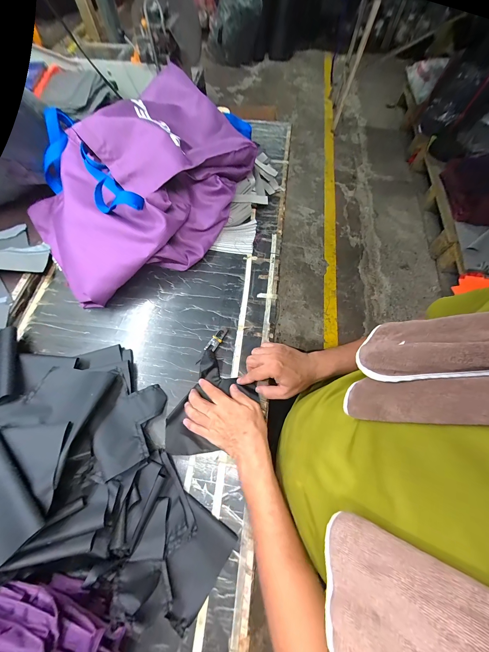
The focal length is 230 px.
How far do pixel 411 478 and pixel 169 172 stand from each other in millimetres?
624

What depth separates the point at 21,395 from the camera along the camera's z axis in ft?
1.40

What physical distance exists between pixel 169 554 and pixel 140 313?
455 mm

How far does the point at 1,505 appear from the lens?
315mm

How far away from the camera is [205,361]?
482 mm

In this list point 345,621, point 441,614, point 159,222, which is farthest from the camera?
point 159,222

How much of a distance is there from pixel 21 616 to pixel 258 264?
67.7 cm

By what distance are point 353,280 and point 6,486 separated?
5.260 ft

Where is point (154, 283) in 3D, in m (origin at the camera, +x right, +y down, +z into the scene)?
(-0.229, -0.109, 0.586)

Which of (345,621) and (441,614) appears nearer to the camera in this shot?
(441,614)

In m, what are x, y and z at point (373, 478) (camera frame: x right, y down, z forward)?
(0.132, 0.156, 0.237)

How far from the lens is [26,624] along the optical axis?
275 millimetres

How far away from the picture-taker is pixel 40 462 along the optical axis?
13.87 inches

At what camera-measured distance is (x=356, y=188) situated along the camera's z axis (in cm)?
180.5

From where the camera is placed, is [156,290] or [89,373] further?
[156,290]

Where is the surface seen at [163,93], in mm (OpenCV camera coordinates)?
(-217, -625, 621)

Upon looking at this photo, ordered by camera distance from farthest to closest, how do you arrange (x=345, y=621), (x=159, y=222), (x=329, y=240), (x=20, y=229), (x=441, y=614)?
(x=329, y=240), (x=20, y=229), (x=159, y=222), (x=345, y=621), (x=441, y=614)

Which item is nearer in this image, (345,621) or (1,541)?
(345,621)

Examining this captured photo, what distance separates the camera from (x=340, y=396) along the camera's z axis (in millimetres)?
346

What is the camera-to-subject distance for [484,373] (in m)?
0.18

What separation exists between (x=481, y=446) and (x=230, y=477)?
14.66 inches

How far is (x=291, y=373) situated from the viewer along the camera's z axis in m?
0.43

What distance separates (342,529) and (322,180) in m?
2.19
